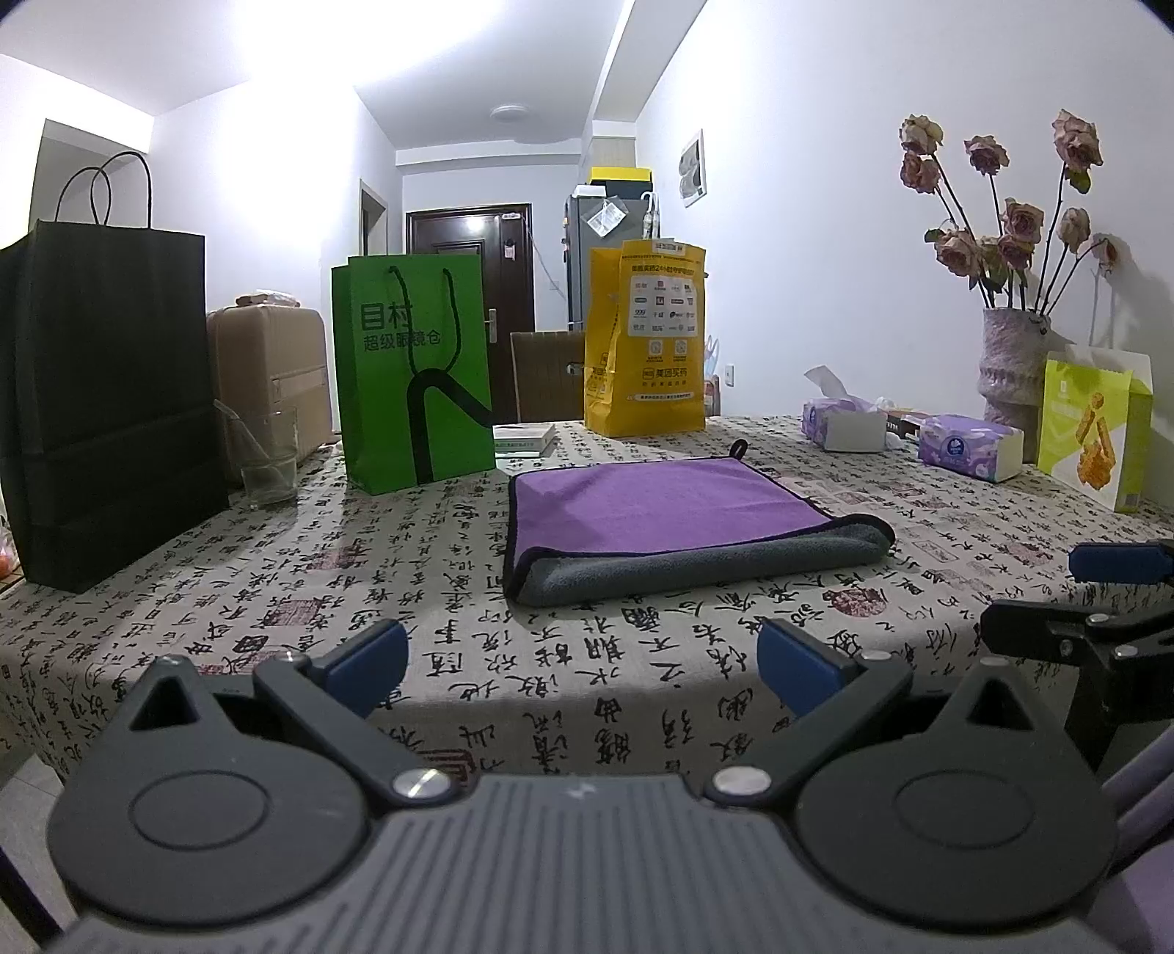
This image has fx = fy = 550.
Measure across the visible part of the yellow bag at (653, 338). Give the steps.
Real size ≈ 19.4 cm
Opposite edges: (586, 338), (704, 338)
Apparent size = 704 − 586 = 118 px
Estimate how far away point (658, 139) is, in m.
2.92
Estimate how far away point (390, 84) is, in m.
2.81
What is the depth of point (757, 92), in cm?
154.9
